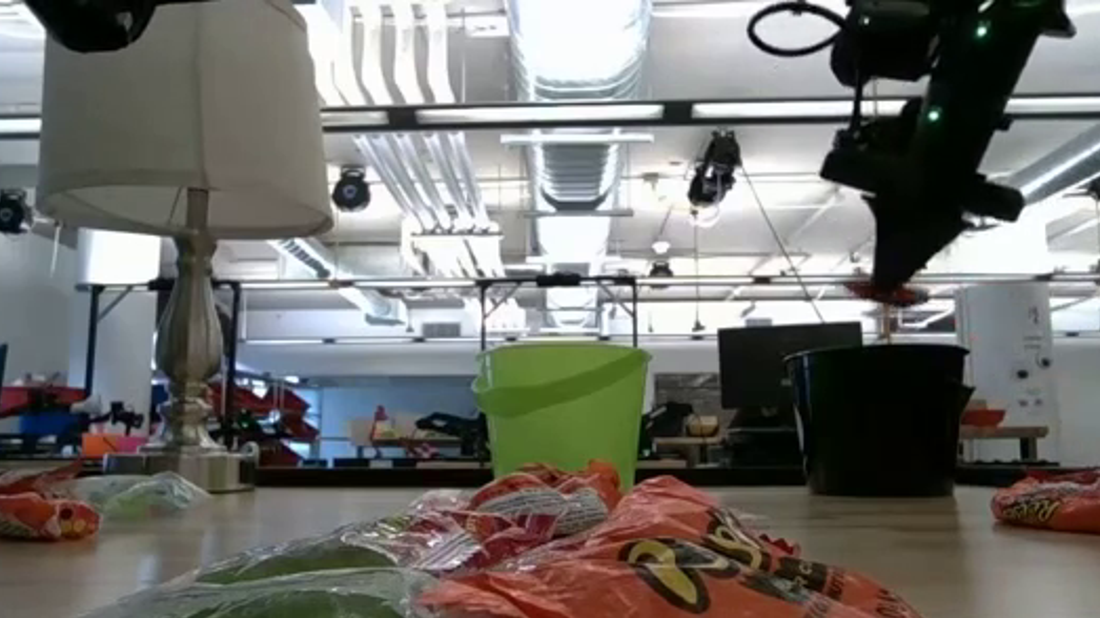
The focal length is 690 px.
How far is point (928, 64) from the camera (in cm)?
53.1
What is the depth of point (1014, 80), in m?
0.490
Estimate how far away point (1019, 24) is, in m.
0.471
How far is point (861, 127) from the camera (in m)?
0.547
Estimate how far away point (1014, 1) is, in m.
0.477
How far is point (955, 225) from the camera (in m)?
0.535
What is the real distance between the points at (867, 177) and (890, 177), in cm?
1.5
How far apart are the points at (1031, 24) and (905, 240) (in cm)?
15.9
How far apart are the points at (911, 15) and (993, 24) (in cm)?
5.7
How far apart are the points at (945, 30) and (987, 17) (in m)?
0.051
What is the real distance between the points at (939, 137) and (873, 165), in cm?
7.5
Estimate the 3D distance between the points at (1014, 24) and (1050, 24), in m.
0.021
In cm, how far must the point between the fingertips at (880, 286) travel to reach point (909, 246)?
4.6
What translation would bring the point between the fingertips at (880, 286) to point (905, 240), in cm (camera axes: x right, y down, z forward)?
-0.1, -3.0, -4.2
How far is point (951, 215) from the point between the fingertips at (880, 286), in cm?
7.4
